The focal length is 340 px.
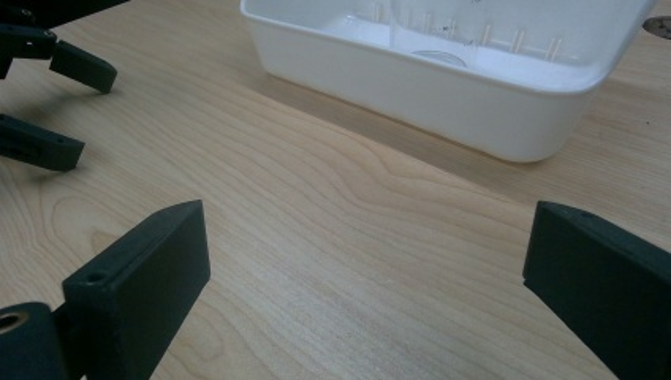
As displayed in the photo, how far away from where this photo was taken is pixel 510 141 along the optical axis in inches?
6.67

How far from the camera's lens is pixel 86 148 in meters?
0.228

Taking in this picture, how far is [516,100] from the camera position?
0.150m

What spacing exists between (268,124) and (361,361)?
0.521ft

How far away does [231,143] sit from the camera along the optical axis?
21.8 cm

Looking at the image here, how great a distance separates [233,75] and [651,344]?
0.286 meters

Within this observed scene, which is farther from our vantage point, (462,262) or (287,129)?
(287,129)

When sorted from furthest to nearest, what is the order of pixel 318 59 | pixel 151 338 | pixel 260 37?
pixel 260 37, pixel 318 59, pixel 151 338

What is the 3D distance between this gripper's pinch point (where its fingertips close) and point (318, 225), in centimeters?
5.8

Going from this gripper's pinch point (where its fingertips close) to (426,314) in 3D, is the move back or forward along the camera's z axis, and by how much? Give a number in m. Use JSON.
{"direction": "forward", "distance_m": 0.021}

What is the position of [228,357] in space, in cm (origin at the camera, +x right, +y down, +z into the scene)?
(-4.0, 6.2, 12.8)

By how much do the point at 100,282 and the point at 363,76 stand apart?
174 millimetres

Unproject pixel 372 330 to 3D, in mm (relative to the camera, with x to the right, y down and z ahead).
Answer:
(15, 53, 131)

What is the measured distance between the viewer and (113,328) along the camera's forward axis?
0.187 ft

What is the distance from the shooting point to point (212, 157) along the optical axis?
21.0 centimetres

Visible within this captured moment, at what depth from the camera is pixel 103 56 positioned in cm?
32.9

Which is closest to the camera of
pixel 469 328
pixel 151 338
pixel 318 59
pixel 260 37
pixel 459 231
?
pixel 151 338

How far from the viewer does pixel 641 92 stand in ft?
0.714

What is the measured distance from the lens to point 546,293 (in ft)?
0.283

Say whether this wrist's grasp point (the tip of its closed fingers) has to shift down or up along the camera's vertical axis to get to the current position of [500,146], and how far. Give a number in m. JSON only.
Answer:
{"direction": "up", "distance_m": 0.031}

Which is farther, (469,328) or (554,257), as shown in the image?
(469,328)

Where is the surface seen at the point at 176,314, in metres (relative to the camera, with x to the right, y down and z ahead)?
(-0.035, 0.027, 0.076)

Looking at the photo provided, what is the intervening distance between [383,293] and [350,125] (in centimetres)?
11.5

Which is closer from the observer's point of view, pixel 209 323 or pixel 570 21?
pixel 209 323

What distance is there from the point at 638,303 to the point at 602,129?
17.6cm

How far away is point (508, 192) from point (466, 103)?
0.049m

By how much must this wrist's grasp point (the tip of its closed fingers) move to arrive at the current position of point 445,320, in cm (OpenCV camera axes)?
(3.4, 4.1, 1.9)
